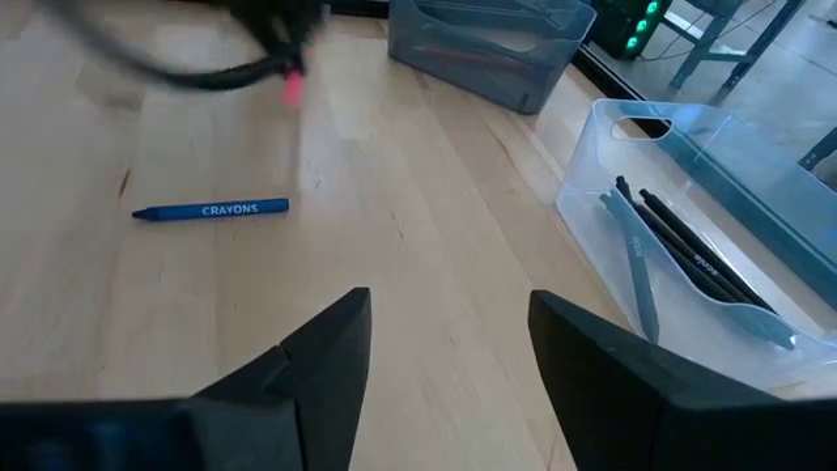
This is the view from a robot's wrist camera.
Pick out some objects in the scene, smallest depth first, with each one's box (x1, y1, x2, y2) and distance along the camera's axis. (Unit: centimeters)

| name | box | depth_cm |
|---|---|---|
| black pen | [600, 195, 659, 344] | 25.5 |
| blue crayon | [132, 199, 289, 221] | 27.2 |
| black pen | [640, 188, 776, 313] | 35.3 |
| clear plastic bin | [557, 99, 837, 389] | 37.9 |
| clear plastic bin | [388, 0, 595, 114] | 40.5 |

